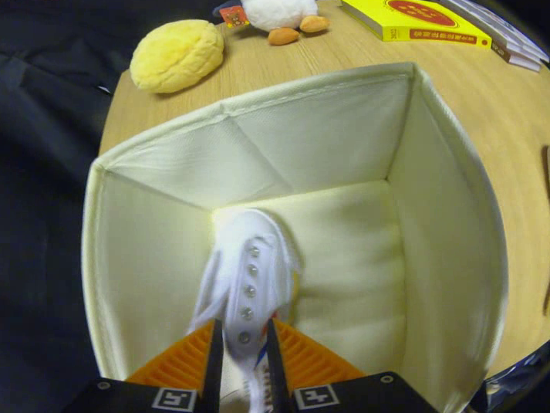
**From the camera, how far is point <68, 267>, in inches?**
About 20.4 in

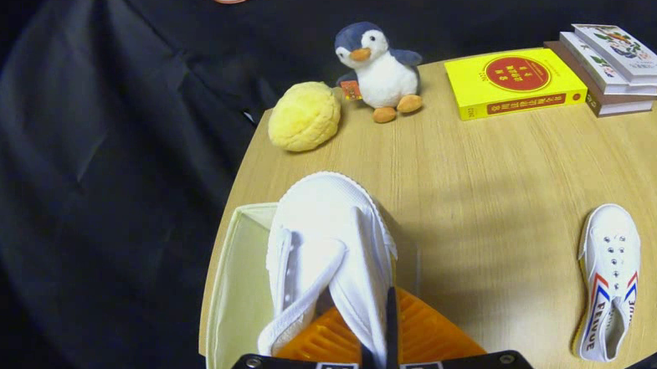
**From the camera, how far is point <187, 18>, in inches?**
About 26.3 in

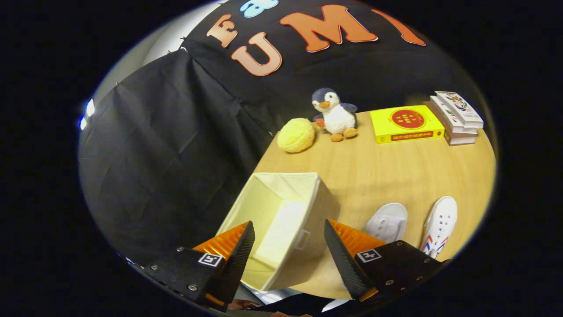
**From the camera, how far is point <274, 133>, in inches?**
About 41.8 in

